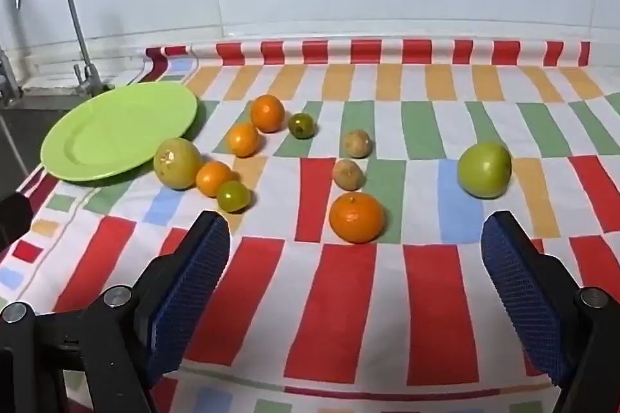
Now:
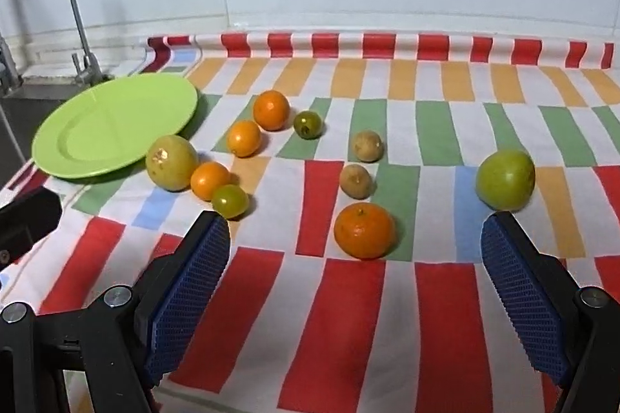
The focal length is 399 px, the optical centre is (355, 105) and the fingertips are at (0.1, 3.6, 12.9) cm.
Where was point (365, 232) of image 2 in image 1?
[358, 218]
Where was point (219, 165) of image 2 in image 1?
[222, 164]
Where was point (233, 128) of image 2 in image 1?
[233, 130]
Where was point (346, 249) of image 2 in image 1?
[341, 234]
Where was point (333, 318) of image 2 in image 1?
[331, 296]
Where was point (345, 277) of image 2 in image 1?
[340, 259]
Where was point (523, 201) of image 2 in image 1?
[501, 188]
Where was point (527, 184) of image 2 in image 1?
[503, 172]
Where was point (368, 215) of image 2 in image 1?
[359, 203]
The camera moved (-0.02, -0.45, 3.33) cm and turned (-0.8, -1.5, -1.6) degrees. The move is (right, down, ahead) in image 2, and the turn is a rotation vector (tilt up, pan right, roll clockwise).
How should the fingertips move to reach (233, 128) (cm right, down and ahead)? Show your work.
Match in image 1: (233, 130)
Lens distortion: too large to triangulate
Depth ~ 36.9 cm
Right of the camera ~ -11.6 cm
Down from the camera ~ 2.2 cm
Offset = (right, down, depth) - fingertips = (-11.6, 2.2, 36.9) - (0.1, 3.6, 12.9) = (-11.7, -1.4, 24.0) cm
Would the fingertips close on that exact spot? no
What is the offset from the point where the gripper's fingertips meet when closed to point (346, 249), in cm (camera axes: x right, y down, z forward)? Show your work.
Match in image 1: (341, 234)
Lens distortion: small
Corrected for the turn = (341, 234) rotated by (0.8, 1.5, 1.6) degrees = (348, 227)
Disparity in y = 227 - 249 = -22 px
Pixels from centre = 227 - 105 = 122 px
Depth = (focal length * move down - pixels from centre * move ahead) / disparity = (399 * (-0.45) - 122 * 3.33) / (-22) = (-179.55 - 406.26) / (-22) = -585.81 / (-22) = 26.6 cm
Right of the camera ~ -0.6 cm
Down from the camera ~ 10.1 cm
Offset = (right, down, depth) - fingertips = (-0.6, 10.1, 26.6) - (0.1, 3.6, 12.9) = (-0.7, 6.5, 13.7) cm
Would the fingertips close on that exact spot? no
